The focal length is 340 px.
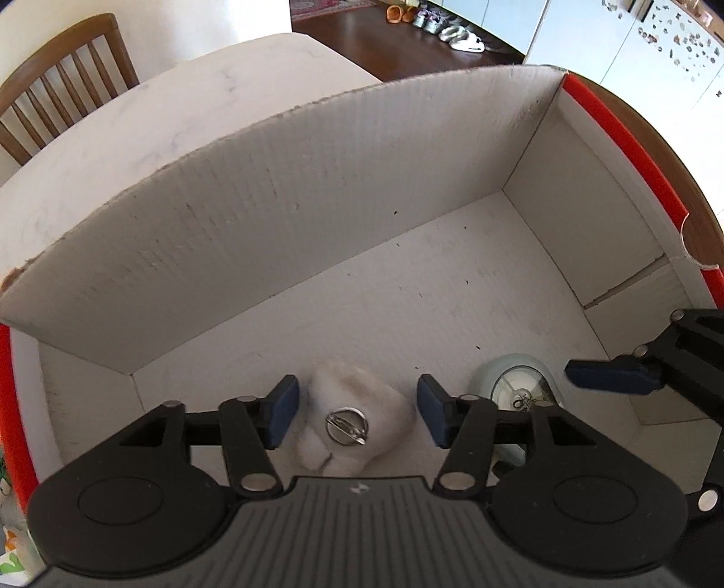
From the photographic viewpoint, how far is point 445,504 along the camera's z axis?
5.3 cm

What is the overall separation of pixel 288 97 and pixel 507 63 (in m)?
1.946

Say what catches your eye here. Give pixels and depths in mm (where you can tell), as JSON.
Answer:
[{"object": "white counter", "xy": [190, 118], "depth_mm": 242}, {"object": "white cardboard box", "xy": [281, 235], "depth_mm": 143}, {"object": "dispenser", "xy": [521, 385], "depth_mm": 158}, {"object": "wooden chair", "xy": [70, 46]}, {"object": "white tooth-shaped plush", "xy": [358, 421], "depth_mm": 138}]

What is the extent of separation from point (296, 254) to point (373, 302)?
2.04 inches

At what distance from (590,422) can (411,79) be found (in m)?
0.209

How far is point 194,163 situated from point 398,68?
1.795 m

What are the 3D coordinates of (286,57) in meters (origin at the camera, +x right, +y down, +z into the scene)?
(-0.074, -0.250, 0.275)

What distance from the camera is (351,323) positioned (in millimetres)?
183

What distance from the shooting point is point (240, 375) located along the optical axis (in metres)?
0.171

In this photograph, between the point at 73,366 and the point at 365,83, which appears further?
the point at 365,83

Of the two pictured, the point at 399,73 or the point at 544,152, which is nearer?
the point at 544,152

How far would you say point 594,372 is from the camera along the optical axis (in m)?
0.129

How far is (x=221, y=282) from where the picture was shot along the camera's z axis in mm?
147

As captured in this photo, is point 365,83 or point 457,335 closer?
point 457,335

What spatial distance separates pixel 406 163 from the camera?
0.142 metres

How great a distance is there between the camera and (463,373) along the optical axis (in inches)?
6.89

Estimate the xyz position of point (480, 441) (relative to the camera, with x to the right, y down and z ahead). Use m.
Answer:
(0.030, 0.034, 0.075)

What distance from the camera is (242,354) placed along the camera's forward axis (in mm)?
175
